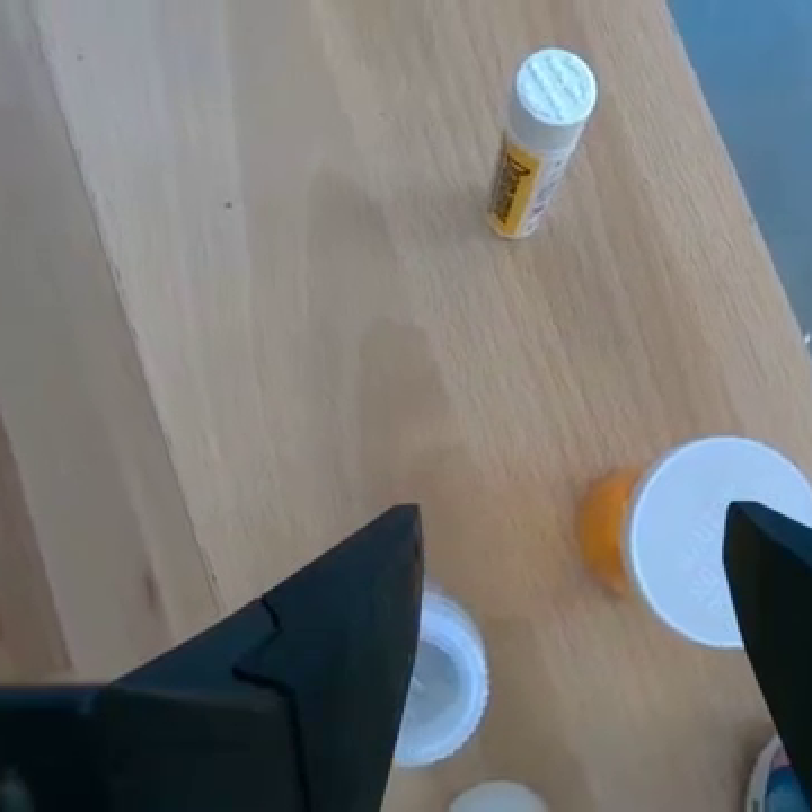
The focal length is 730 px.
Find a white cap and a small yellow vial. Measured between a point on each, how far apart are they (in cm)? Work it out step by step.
White cap: pixel (716, 472), depth ≈ 16.1 cm
Small yellow vial: pixel (555, 86), depth ≈ 16.0 cm
Gap across the image ≈ 9.2 cm
Depth gap = 16.1 - 16.0 = 0.1 cm
Total distance = √(gap across the image² + depth gap²) = √(9.2² + 0.1²) = 9.2 cm
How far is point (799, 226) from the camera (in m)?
1.327
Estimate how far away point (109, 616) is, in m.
0.329
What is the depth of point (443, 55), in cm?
23.0
